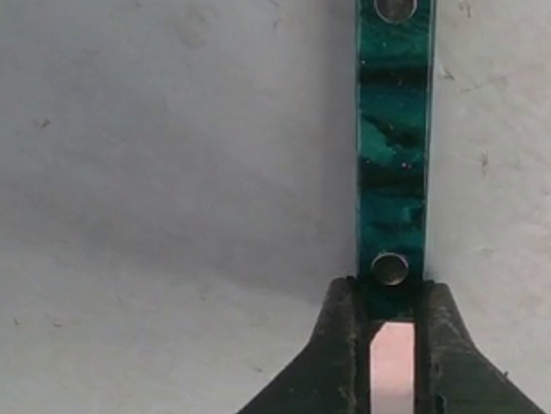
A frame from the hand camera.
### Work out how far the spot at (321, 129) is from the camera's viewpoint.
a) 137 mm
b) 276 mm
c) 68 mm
a

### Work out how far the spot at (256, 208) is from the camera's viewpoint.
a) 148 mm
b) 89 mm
a

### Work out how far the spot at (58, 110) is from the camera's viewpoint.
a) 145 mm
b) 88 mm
a

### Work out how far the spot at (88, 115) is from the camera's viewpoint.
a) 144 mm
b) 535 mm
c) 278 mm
a

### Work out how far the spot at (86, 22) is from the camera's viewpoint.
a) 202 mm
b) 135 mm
b

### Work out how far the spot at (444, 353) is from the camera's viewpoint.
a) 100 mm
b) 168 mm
a

